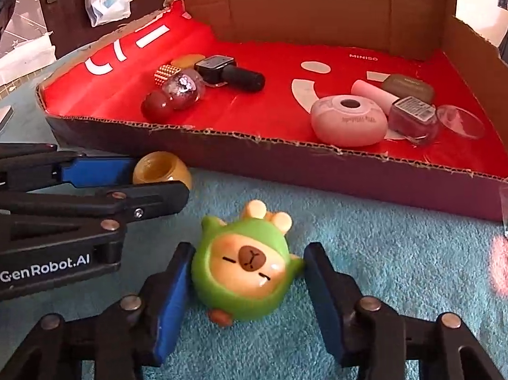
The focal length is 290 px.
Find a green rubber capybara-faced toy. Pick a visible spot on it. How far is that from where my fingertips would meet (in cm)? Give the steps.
Where the fingertips would meet: at (251, 255), depth ≈ 12.9 cm
Green rubber capybara-faced toy: at (243, 273), depth ≈ 9.5 cm
Ahead = object depth − fingertip depth = 9.5 − 12.9 = -3.4 cm
Right of the fingertips ≈ -0.3 cm
Down from the fingertips ≈ -0.3 cm
Total distance = √(ahead² + right² + down²) = √((-3.4)² + (-0.3)² + (-0.3)²) = 3.4 cm
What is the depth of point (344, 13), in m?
0.291
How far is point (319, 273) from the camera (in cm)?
9.3
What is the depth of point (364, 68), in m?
0.279
